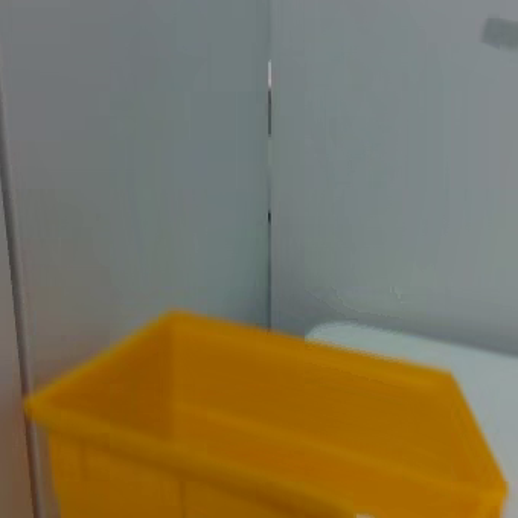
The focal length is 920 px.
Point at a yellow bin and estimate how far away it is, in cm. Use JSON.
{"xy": [259, 438], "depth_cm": 56.3}
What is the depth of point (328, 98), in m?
0.822
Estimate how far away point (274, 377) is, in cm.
54.8
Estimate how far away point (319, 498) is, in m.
0.397
